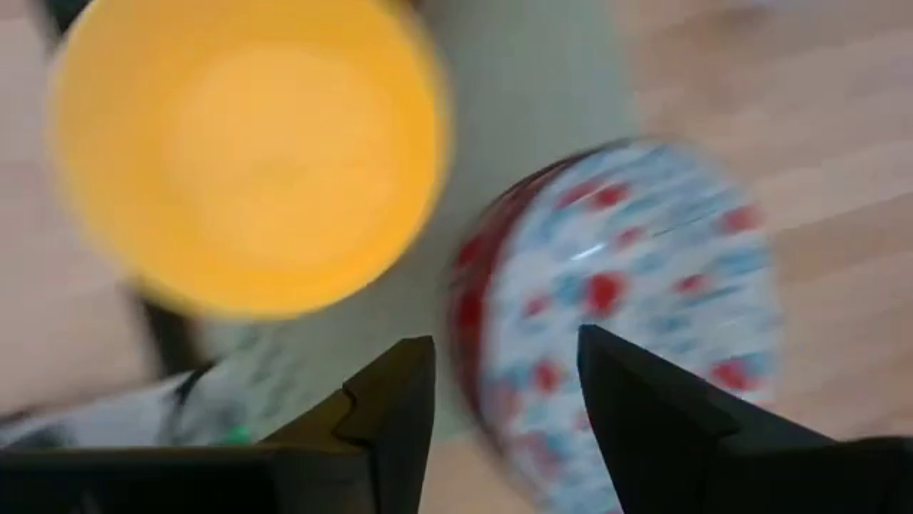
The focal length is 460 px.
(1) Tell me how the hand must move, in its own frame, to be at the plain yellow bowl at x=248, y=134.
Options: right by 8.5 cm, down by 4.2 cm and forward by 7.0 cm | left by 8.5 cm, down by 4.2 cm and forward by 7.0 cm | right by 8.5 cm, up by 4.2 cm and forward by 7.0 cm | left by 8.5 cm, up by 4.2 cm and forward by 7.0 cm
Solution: left by 8.5 cm, up by 4.2 cm and forward by 7.0 cm
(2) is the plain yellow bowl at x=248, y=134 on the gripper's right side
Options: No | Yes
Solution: No
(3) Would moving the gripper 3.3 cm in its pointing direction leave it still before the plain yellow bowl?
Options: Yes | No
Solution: Yes
